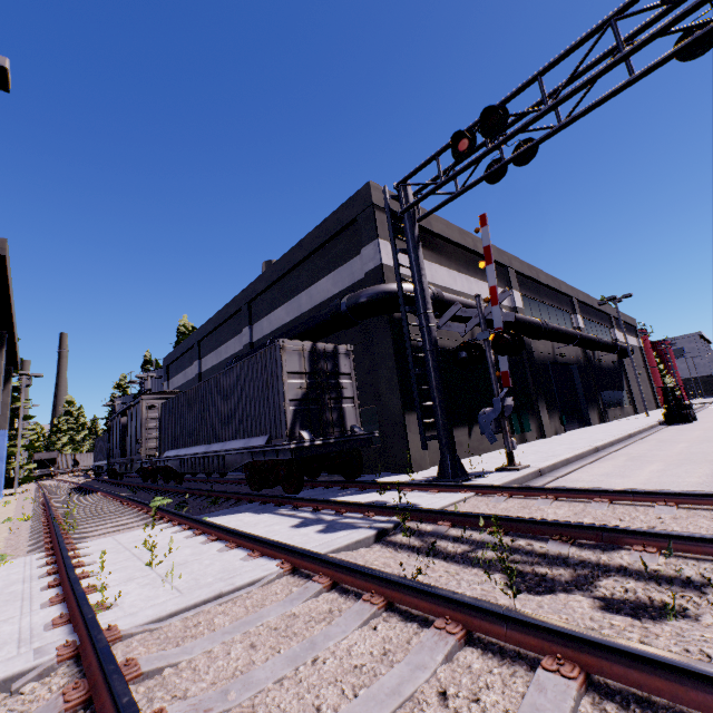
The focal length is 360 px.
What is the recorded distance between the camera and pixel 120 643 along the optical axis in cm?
315

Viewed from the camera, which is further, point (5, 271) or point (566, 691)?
point (5, 271)

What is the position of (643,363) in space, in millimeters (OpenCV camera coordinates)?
(33671, 850, 41844)

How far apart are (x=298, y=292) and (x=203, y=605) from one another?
15246 millimetres

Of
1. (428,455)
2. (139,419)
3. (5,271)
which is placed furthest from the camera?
(139,419)

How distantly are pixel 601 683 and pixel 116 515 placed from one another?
12.6m

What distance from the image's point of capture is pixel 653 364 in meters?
55.3

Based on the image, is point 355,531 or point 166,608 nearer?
point 166,608

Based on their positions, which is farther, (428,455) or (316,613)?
(428,455)

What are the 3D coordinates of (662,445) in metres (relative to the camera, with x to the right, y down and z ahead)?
(11.23, 3.25, 13.09)

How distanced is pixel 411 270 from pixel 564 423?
1568 cm

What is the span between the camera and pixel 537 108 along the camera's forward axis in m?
7.82

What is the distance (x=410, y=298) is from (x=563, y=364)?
18137 mm

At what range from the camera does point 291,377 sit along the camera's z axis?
9359mm

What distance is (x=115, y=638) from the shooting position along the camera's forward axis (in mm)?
3150

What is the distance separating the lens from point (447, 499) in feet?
22.9

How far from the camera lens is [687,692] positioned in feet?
5.94

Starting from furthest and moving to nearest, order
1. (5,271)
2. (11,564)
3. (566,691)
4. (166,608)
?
(5,271) > (11,564) > (166,608) > (566,691)

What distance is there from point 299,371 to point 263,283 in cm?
1201

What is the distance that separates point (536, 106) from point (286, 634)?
11218 millimetres

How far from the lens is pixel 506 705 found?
6.59ft

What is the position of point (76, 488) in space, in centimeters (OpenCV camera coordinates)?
(-1946, 917, 2477)

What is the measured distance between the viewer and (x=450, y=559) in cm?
443
